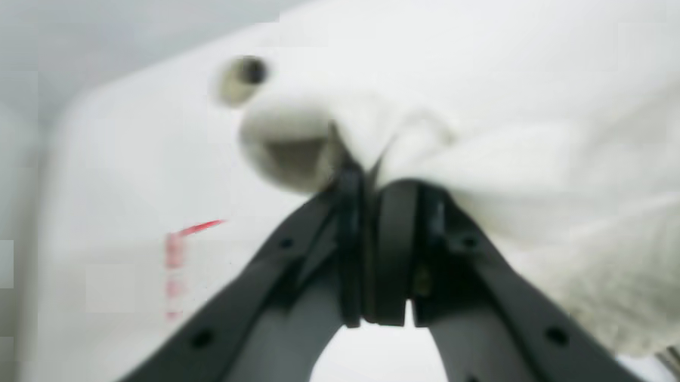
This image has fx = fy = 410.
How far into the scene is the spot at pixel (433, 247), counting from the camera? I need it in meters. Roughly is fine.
0.09 m.

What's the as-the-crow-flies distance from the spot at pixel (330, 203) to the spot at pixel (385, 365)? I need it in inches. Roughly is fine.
9 in.

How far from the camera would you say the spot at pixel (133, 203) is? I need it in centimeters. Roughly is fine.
46 cm.

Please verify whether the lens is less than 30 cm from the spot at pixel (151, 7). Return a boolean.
False

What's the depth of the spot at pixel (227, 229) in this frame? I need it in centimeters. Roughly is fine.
40 cm.

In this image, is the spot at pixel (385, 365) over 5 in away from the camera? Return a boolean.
True

